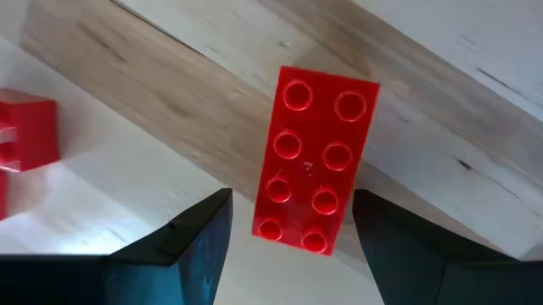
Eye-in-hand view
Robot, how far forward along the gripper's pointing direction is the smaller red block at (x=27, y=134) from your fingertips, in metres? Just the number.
0.023
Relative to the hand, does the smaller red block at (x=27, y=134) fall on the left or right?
left
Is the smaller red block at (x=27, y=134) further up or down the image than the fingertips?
up
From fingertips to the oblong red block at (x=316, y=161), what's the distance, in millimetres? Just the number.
24
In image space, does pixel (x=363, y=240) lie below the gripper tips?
yes
